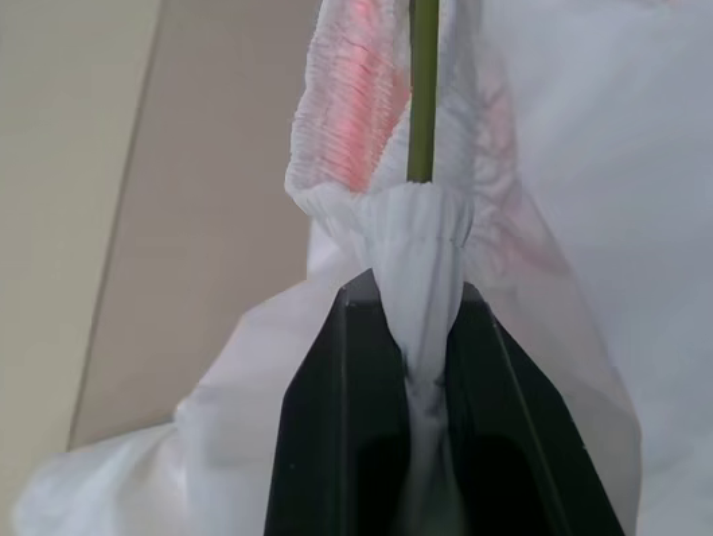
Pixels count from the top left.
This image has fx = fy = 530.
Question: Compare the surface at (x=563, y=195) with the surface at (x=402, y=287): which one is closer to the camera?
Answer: the surface at (x=402, y=287)

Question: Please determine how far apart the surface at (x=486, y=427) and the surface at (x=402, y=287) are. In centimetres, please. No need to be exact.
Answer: approx. 2cm

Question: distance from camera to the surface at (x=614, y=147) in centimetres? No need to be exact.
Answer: approx. 22cm

